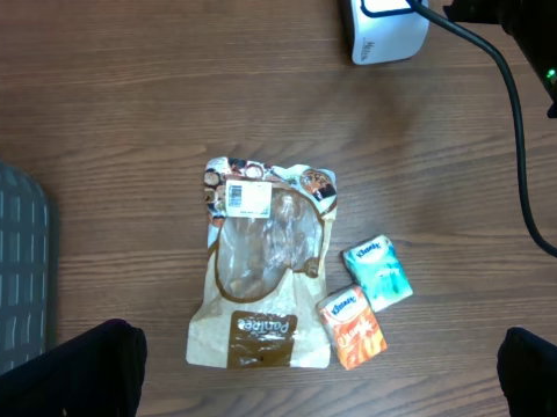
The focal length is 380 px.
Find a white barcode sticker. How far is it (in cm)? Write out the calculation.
Pixel: (247, 192)
Edge pixels: (227, 198), (270, 200)
Size in the image = √((270 - 227)² + (200 - 198)²) = 43 px
Physical size ≈ 4.6 cm
Depth = focal length × physical size / size in the image = 380 × 4.6 / 43 = 40.7 cm
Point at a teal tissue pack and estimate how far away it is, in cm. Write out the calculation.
Pixel: (371, 261)
Edge pixels: (363, 244), (393, 303)
Size in the image = √((393 - 363)² + (303 - 244)²) = 66 px
Physical size ≈ 7.2 cm
Depth = focal length × physical size / size in the image = 380 × 7.2 / 66 = 41.5 cm
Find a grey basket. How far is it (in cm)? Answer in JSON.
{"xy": [2, 231], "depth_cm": 31.1}
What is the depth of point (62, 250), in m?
0.419
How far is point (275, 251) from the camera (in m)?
0.414
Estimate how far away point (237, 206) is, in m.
0.408
